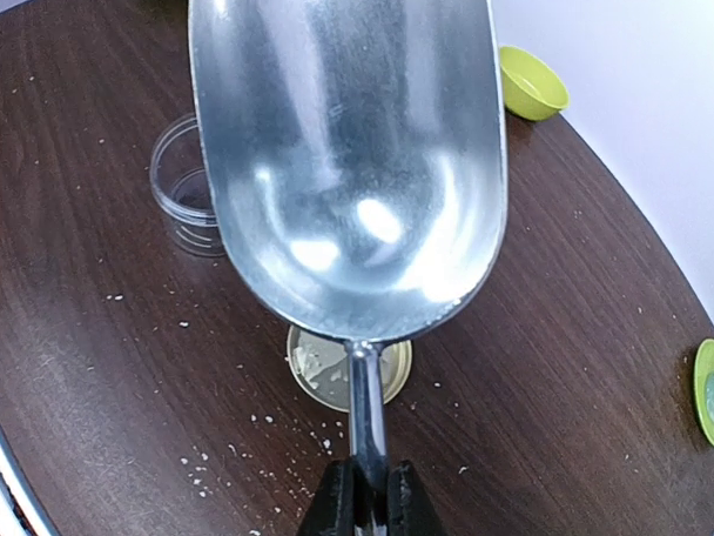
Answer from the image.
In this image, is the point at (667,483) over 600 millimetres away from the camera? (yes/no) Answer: no
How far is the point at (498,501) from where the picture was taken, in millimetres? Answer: approx. 251 millimetres
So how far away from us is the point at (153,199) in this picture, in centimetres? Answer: approx. 27.2 centimetres
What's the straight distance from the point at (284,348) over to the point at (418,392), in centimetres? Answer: approx. 9.9 centimetres
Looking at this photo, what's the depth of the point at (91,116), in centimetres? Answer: approx. 28.2 centimetres
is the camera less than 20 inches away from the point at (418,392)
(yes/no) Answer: yes
